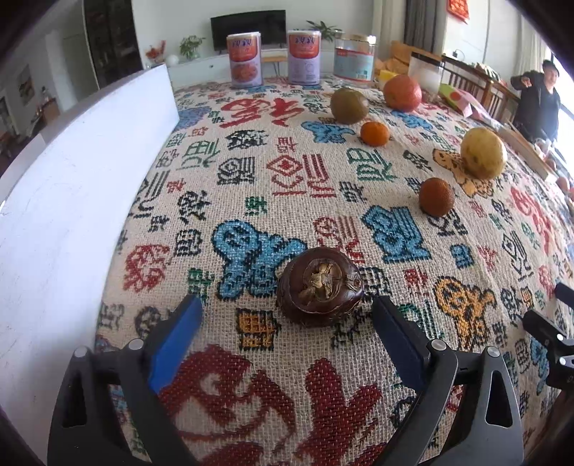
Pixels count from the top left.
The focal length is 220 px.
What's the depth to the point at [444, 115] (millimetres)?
317 millimetres

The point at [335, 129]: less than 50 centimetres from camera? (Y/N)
Y

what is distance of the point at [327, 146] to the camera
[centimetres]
21 centimetres

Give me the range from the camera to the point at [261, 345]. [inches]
4 inches

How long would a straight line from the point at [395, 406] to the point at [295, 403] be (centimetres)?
5 centimetres

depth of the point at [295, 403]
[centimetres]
8 centimetres

